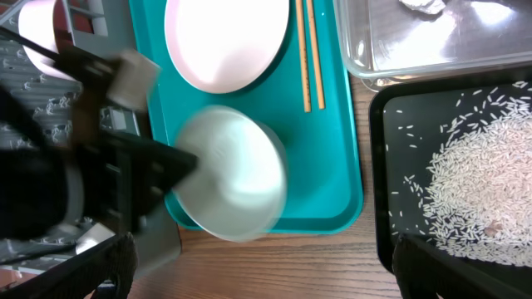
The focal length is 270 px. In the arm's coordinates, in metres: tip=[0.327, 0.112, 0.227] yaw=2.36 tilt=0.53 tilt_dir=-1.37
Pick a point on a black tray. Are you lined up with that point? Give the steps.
Black tray: pixel (429, 110)
Going straight down, the gripper lands at: (353, 154)
Gap right in the image ≈ 0.068 m
Gap up in the image ≈ 0.048 m
Image right, in the arm's axes = (cos(yaw), sin(yaw)) = (cos(2.36), sin(2.36)) = (-0.710, 0.704)
Image up, in the arm's axes = (-sin(yaw), cos(yaw)) = (-0.704, -0.710)
Move = gap right × image right + gap up × image up = 0.068 × (-0.710, 0.704) + 0.048 × (-0.704, -0.710) = (-0.082, 0.014) m
Goal = tip + move = (0.327, 0.112) + (-0.082, 0.014) = (0.245, 0.126) m
Distance to move = √((-0.082)² + 0.014²) = 0.083 m
Lined up (within 0.02 m)? 0.083 ≥ 0.02, so no
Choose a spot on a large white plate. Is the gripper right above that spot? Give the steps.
Large white plate: pixel (224, 33)
Going straight down, the gripper lands at: (353, 154)
Gap right in the image ≈ -0.172 m
Gap up in the image ≈ 0.146 m
Image right, in the arm's axes = (cos(yaw), sin(yaw)) = (cos(2.36), sin(2.36)) = (-0.710, 0.704)
Image up, in the arm's axes = (-sin(yaw), cos(yaw)) = (-0.704, -0.710)
Move = gap right × image right + gap up × image up = -0.172 × (-0.710, 0.704) + 0.146 × (-0.704, -0.710) = (0.019, -0.225) m
Goal = tip + move = (0.327, 0.112) + (0.019, -0.225) = (0.346, -0.113) m
Distance to move = √(0.019² + (-0.225)²) = 0.226 m
Lined up (within 0.02 m)? 0.226 ≥ 0.02, so no
